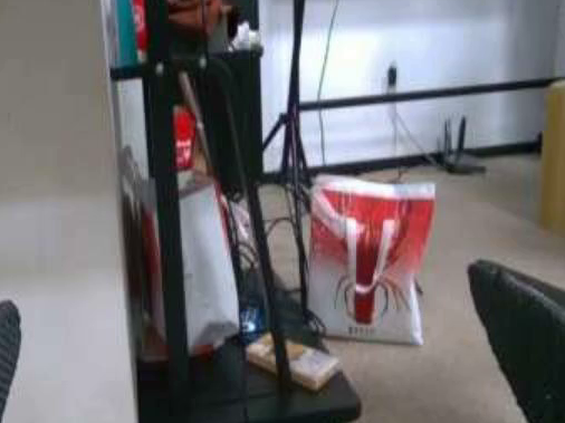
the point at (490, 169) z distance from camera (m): 3.16
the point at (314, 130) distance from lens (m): 3.10
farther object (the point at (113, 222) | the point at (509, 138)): point at (509, 138)
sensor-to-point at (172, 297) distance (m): 0.99
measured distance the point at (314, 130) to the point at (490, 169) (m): 0.96
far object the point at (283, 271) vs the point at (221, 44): point at (283, 271)
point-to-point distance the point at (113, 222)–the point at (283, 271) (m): 1.05
